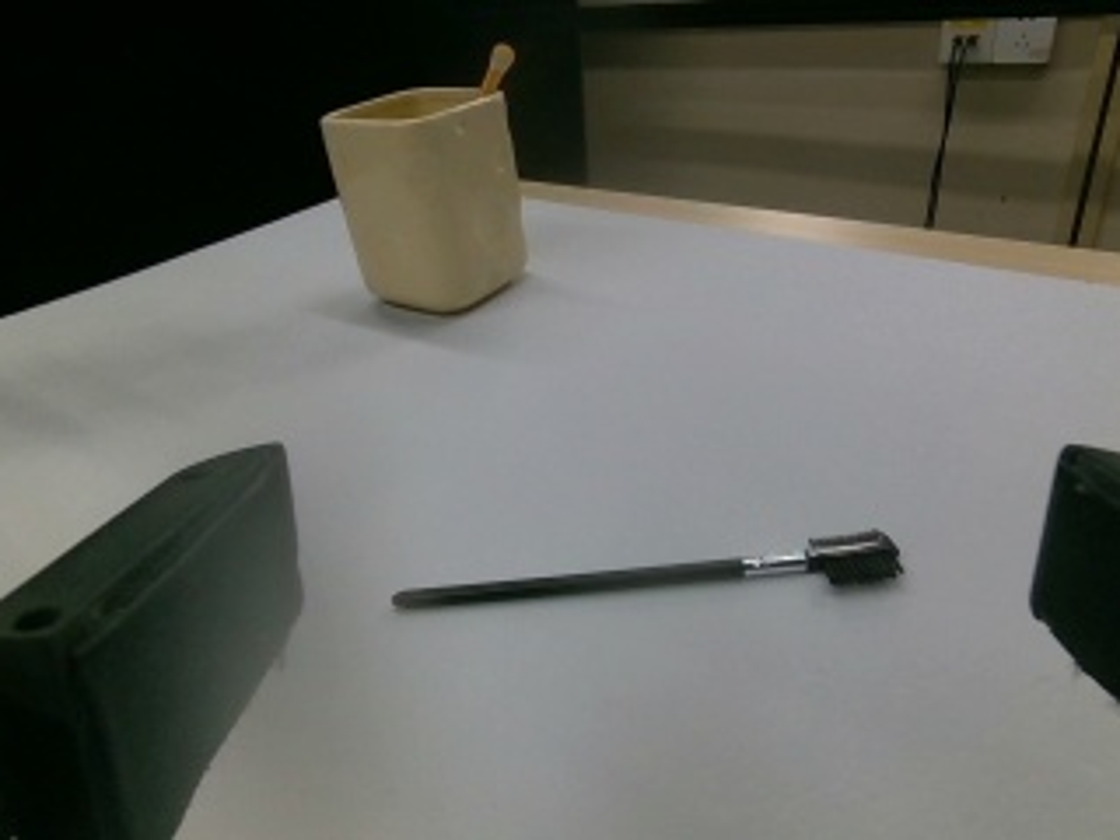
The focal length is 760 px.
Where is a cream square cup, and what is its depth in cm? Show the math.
Position in the image: (432, 197)
Endpoints: (349, 223), (514, 177)
Size in pixels = sqrt((514 - 349)^2 + (223 - 177)^2) = 171 px
Actual size: about 9.7 cm
Distance from the camera = focal length * actual size / size in pixels = 760 * 9.7 / 171 = 43.1 cm
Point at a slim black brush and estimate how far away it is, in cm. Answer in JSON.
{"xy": [649, 579], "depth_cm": 24.5}
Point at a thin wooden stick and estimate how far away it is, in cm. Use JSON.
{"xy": [498, 64], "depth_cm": 41.8}
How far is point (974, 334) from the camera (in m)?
0.358
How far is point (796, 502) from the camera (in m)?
0.272
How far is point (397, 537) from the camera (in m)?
0.280
